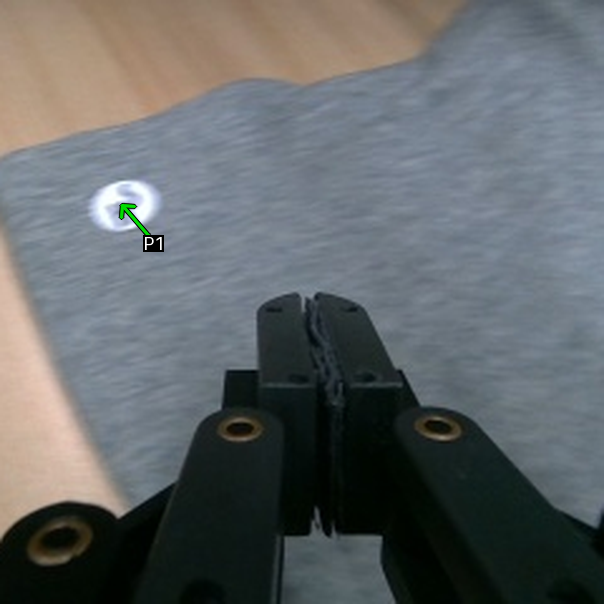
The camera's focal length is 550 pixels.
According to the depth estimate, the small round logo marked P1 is 16 cm from the camera.
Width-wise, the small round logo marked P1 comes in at 2 cm.
